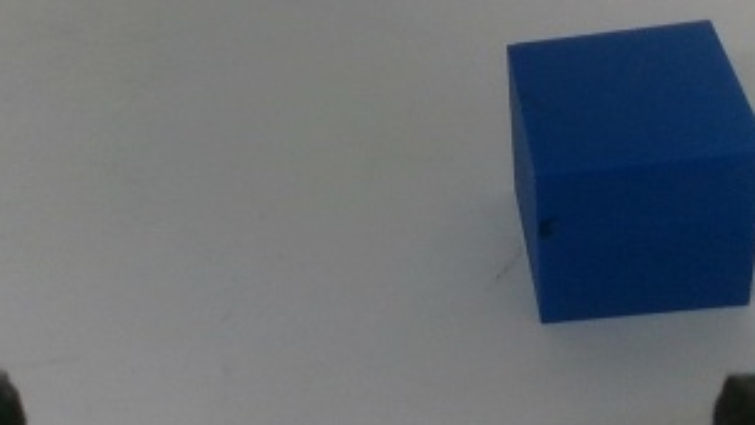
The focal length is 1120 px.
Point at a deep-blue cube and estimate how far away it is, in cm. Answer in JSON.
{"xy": [639, 135], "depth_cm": 25.1}
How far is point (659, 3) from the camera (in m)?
0.377
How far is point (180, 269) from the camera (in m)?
0.316
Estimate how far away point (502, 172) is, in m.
0.326
